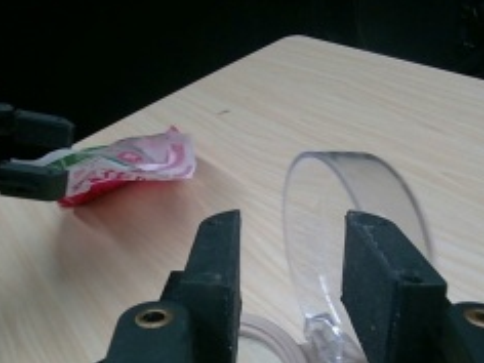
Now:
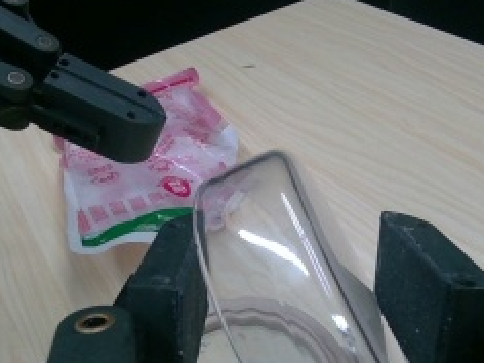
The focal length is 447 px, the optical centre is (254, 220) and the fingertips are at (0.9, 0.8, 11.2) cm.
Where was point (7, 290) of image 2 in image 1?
[28, 338]
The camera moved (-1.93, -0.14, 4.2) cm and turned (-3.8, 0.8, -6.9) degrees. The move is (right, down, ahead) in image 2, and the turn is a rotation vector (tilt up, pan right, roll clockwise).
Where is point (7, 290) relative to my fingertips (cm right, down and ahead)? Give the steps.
In image 1: (28, 338)
Lens distortion: small, but the shift is too small to rely on once the turn is undone
Depth ≈ 30.3 cm
Right of the camera ≈ -16.9 cm
Down from the camera ≈ 4.8 cm
Offset = (right, down, depth) − fingertips = (-16.9, 4.8, 30.3) − (0.9, 0.8, 11.2) = (-17.8, 4.0, 19.1) cm
Would the fingertips close on that exact spot? no
